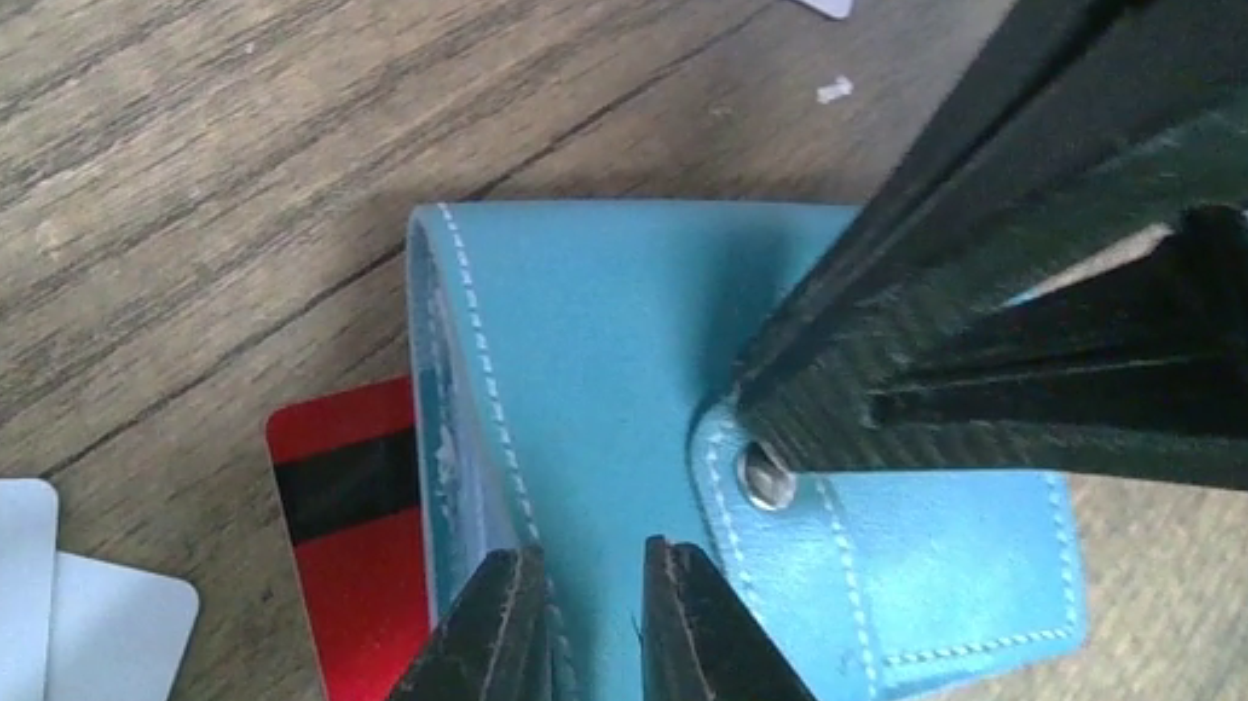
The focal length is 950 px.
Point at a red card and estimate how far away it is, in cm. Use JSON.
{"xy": [344, 448], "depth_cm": 13.0}
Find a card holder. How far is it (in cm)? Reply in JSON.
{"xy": [579, 327], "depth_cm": 12.4}
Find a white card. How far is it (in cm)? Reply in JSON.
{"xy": [124, 622], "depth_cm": 11.5}
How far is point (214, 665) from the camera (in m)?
0.119
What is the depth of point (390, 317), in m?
0.136
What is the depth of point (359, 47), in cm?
14.2
